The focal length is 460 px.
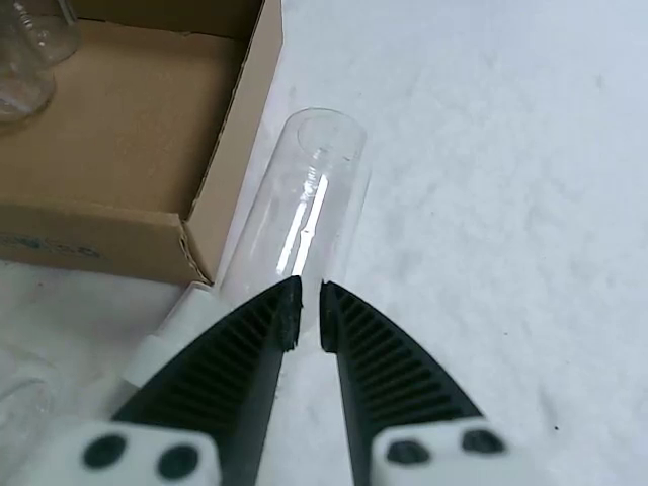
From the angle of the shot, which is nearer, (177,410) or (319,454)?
(177,410)

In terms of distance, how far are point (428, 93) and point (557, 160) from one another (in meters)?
0.071

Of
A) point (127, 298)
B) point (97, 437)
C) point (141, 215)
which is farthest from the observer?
point (127, 298)

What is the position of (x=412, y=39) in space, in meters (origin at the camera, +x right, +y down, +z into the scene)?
(0.042, -0.113, 0.255)

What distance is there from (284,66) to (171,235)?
0.136 meters

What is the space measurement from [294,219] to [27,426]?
0.123 metres

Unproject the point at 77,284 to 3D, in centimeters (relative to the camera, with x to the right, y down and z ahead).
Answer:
(-10.3, 1.6, 18.3)

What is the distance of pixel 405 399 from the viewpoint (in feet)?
0.289

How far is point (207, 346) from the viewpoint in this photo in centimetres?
10.3

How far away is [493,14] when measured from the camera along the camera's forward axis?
0.267 m

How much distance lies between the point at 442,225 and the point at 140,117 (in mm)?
152

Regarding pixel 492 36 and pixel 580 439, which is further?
pixel 492 36

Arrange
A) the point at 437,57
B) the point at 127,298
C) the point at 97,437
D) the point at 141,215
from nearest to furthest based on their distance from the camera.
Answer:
1. the point at 97,437
2. the point at 141,215
3. the point at 127,298
4. the point at 437,57

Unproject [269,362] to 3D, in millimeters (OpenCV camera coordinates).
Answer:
(-16, 28, 108)

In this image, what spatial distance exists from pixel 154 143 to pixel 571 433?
0.690 ft

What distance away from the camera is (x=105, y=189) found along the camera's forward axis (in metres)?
0.202

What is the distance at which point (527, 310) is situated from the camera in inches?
7.23

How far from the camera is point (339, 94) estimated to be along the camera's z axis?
23.4 cm

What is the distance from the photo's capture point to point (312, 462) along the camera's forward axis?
0.156m

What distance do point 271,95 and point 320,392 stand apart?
0.486 ft

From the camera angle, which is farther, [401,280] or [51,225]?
[401,280]

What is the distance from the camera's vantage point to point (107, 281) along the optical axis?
7.22 inches

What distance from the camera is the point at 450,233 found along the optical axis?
199 millimetres
